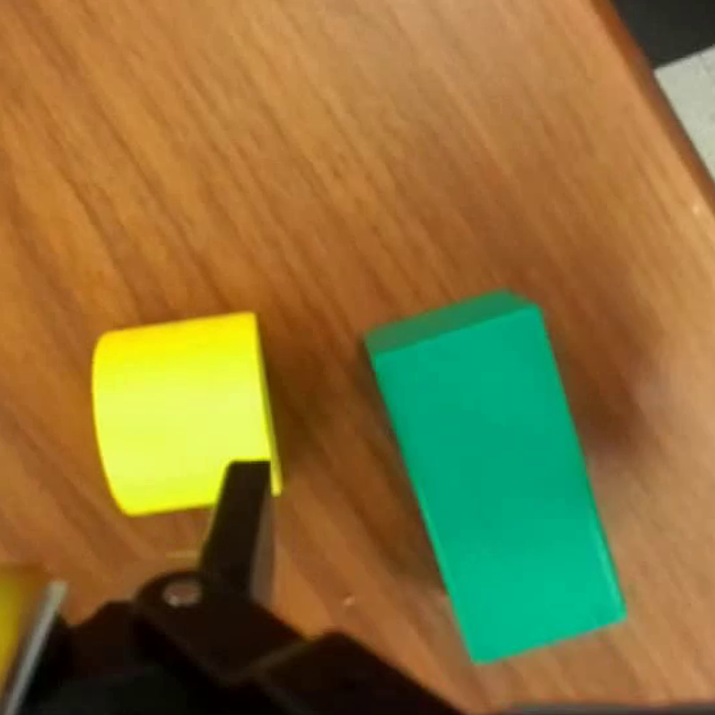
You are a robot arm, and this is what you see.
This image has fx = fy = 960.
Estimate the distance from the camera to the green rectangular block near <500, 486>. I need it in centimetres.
Approximately 17.6cm
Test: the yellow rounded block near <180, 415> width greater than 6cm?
Nope
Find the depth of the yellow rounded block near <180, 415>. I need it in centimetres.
Approximately 18.0cm
